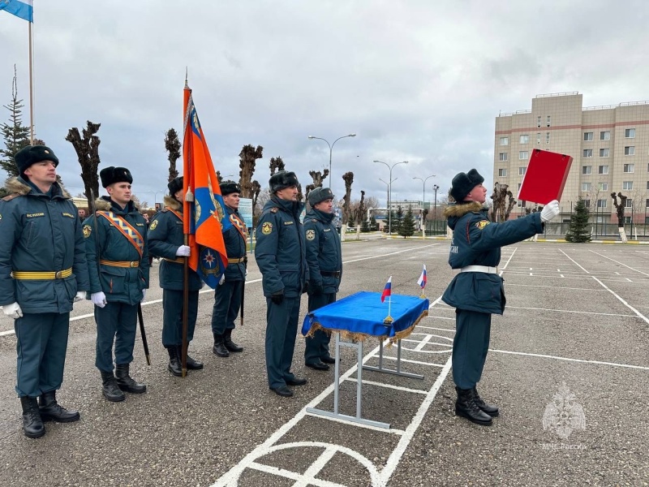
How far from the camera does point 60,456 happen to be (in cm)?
313

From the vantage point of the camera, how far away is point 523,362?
5566mm

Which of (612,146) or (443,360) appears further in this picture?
(612,146)

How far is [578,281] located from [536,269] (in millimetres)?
3402

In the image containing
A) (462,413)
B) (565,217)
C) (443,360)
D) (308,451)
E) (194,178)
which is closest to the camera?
(308,451)

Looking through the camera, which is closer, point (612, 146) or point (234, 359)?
point (234, 359)

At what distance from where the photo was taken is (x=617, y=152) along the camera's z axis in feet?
218

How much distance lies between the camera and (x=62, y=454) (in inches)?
124

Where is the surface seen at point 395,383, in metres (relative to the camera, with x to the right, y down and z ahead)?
(0.78, 1.53, 4.74)

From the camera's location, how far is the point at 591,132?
2680 inches

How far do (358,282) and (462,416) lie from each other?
9.11 meters

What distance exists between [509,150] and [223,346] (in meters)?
76.3

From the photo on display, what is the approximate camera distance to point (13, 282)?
3.41m

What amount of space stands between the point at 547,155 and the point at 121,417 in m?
4.27

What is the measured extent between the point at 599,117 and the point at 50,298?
80.6 metres

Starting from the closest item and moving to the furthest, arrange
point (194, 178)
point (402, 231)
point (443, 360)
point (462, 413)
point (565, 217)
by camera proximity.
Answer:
point (462, 413) → point (194, 178) → point (443, 360) → point (402, 231) → point (565, 217)

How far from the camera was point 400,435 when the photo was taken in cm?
355

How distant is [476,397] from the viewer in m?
3.93

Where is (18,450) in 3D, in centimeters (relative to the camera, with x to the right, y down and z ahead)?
(-227, 153, 321)

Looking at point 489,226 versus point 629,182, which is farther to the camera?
point 629,182

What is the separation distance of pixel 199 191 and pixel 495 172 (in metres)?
78.1

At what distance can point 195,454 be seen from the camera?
318cm

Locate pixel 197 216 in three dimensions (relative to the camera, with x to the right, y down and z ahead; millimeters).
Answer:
(-1374, -294, 4688)
